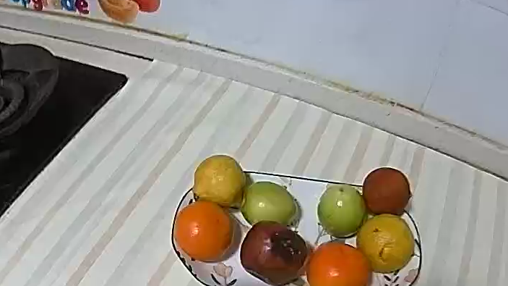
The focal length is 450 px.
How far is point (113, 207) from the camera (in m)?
0.532
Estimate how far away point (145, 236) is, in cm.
50.7
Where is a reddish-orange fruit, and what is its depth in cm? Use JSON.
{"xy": [387, 191], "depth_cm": 45.3}
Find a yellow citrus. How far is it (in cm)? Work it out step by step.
Position in the image: (219, 179)
Edges: (195, 171), (245, 187)
Apparent size = sqrt((245 - 195)^2 + (187 - 171)^2) = 52 px
Physical size: about 5.5 cm
Distance = focal length * physical size / apparent size = 450 * 5.5 / 52 = 47.6 cm
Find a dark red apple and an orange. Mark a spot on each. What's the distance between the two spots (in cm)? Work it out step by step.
Dark red apple: pixel (276, 252), depth: about 41.6 cm
Orange: pixel (205, 230), depth: about 44.4 cm
Gap in the image plane: about 7.0 cm
Depth gap = 44.4 - 41.6 = 2.8 cm
Distance = sqrt(gap in the image plane^2 + depth gap^2) = sqrt(7.0^2 + 2.8^2) = 7.5 cm
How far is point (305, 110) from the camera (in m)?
0.633
